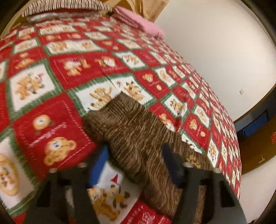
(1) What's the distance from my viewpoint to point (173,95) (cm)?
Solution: It's roughly 27.5 cm from the lens.
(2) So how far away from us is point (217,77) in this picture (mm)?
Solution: 1345 mm or so.
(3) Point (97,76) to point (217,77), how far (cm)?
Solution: I'd say 204.3 cm.
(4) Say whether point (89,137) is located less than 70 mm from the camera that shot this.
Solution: no
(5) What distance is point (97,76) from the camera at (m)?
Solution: 0.164 m.
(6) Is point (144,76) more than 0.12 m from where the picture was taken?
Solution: yes
